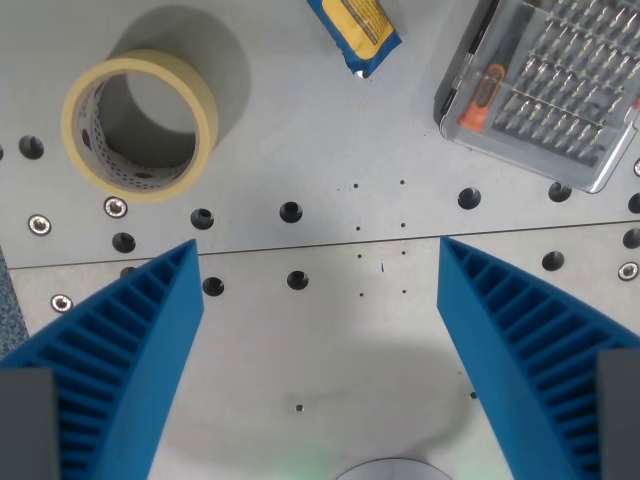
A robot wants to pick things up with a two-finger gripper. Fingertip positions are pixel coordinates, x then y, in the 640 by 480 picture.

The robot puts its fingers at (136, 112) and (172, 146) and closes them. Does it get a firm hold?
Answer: No

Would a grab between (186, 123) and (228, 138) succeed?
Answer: Yes

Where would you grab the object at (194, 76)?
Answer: [[82, 57], [119, 95]]

